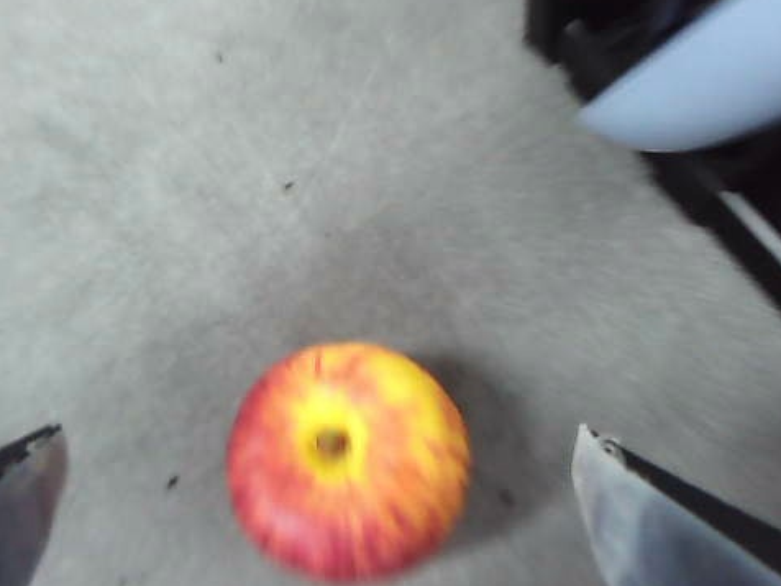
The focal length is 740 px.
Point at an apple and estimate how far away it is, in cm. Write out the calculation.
Pixel: (348, 457)
Edges: (228, 462), (468, 462)
Size in pixels = 468 - 228 = 240 px
True size ≈ 6.8 cm
Distance = focal length * true size / size in pixels = 740 * 6.8 / 240 = 21.0 cm
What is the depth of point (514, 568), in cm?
24.1
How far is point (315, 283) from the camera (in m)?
0.281
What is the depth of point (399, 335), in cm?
26.8
